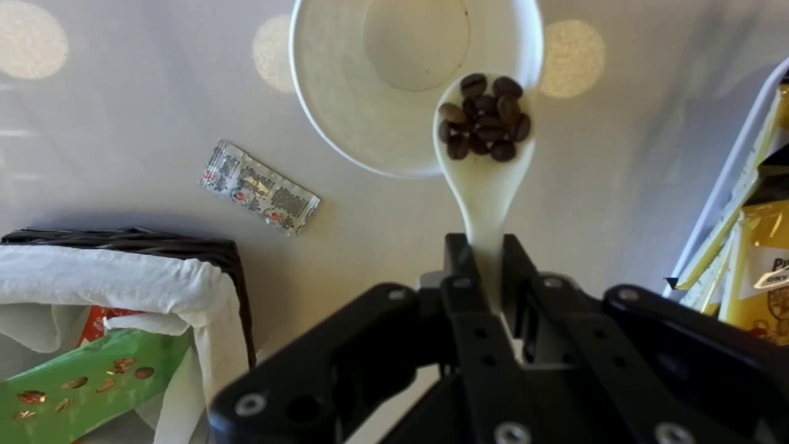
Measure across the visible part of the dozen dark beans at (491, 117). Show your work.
True size ≈ 3.2 cm
Edge pixels: (439, 115), (531, 120)
Size in pixels = √((531 - 439)² + (120 - 115)²) = 92 px
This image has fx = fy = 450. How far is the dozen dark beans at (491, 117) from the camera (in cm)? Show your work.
Depth = focal length × true size / size in pixels = 450 × 3.2 / 92 = 15.7 cm
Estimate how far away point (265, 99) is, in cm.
27.8
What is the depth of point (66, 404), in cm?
24.8
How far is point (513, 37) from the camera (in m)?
0.183
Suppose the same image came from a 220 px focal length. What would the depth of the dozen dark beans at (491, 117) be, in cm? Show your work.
Depth = focal length × true size / size in pixels = 220 × 3.2 / 92 = 7.7 cm
